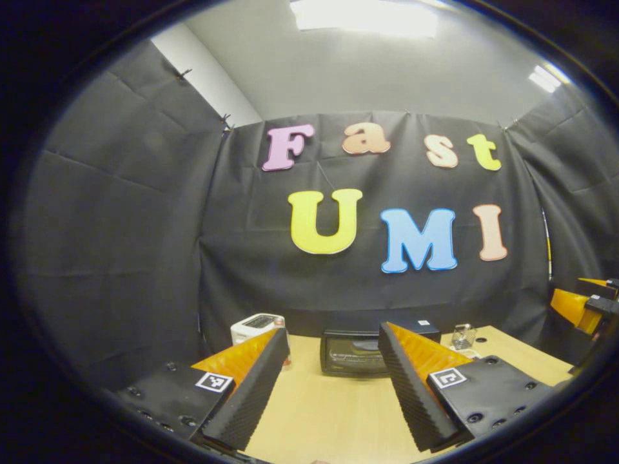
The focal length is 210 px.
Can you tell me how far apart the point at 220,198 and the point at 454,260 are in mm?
1245

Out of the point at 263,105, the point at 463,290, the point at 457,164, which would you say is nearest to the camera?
the point at 463,290

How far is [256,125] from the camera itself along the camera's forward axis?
1175mm

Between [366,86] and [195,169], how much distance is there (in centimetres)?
216.8

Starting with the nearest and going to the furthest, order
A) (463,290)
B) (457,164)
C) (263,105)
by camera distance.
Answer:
(463,290)
(457,164)
(263,105)

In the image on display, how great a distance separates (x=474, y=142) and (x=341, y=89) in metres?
1.828

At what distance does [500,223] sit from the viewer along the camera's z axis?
0.724 meters

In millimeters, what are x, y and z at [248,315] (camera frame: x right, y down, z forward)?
(-316, 473, 933)

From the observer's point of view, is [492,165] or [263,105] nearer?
[492,165]

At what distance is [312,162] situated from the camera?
1.017m

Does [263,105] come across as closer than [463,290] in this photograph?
No

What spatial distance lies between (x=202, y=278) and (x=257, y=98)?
8.573ft

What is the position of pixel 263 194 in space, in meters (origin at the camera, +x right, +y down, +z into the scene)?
(-0.239, -0.216, 1.027)

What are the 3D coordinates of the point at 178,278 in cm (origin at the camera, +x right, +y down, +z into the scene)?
(-64.8, 25.1, 83.9)

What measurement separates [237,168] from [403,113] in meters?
1.084

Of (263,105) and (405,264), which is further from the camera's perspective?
(263,105)

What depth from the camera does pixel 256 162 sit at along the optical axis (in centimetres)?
109.2

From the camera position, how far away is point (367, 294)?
0.829 m

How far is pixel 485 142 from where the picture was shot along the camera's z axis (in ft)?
2.716

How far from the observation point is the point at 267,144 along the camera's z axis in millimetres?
1124

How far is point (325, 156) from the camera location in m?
1.011

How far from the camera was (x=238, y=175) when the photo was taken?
109.7 centimetres

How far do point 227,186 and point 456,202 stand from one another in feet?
3.989
